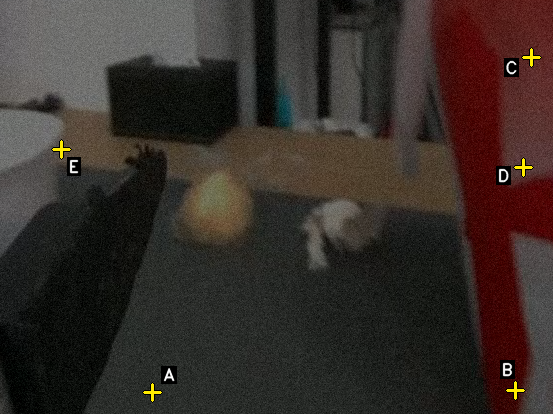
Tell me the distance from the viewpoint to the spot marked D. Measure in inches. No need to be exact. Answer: 9 inches
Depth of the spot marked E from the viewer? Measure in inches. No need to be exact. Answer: 33 inches
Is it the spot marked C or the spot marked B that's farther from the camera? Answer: the spot marked B
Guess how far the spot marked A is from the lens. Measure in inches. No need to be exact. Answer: 15 inches
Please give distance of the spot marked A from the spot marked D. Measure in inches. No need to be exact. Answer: 11 inches
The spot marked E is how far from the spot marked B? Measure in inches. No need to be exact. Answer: 31 inches
